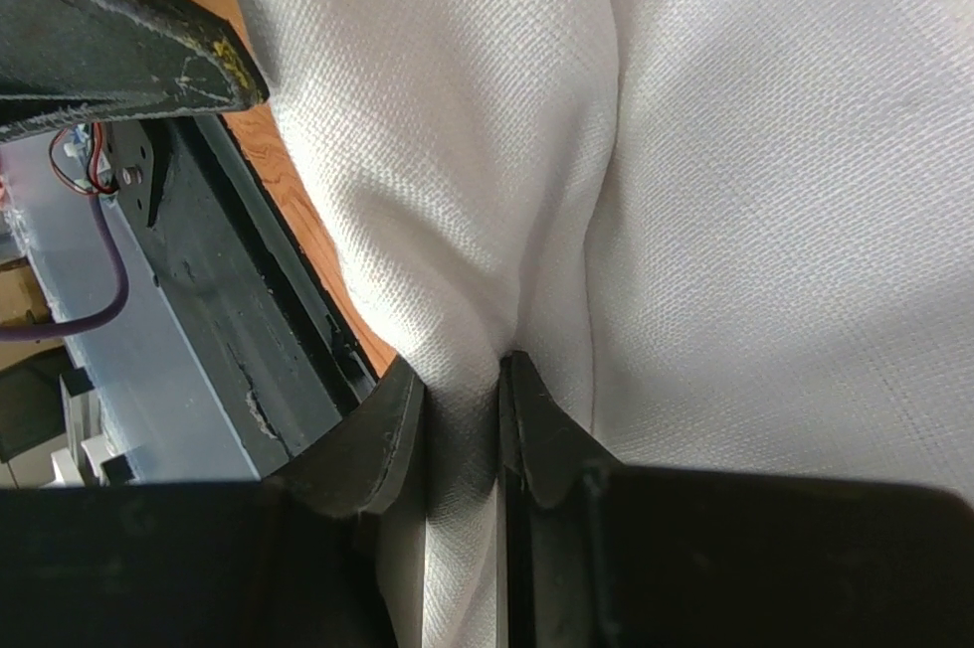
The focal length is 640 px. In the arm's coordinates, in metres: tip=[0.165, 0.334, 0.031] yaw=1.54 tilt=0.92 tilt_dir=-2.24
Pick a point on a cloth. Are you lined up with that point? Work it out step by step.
Cloth: pixel (805, 231)
Going straight down, the gripper lands at: (496, 344)
Offset right in the image ~ 0.064 m
Offset up in the image ~ 0.041 m
Image right, in the arm's axes = (cos(yaw), sin(yaw)) = (cos(1.54), sin(1.54)) = (0.031, 1.000)
Image up, in the arm's axes = (-sin(yaw), cos(yaw)) = (-1.000, 0.031)
Move = offset right * image right + offset up * image up = 0.064 * (0.031, 1.000) + 0.041 * (-1.000, 0.031) = (-0.039, 0.065) m
Goal = tip + move = (0.165, 0.334) + (-0.039, 0.065) = (0.126, 0.399) m
Distance to move = sqrt((-0.039)**2 + 0.065**2) = 0.076 m
Lined up (within 0.02 m)? 0.076 >= 0.02, so no
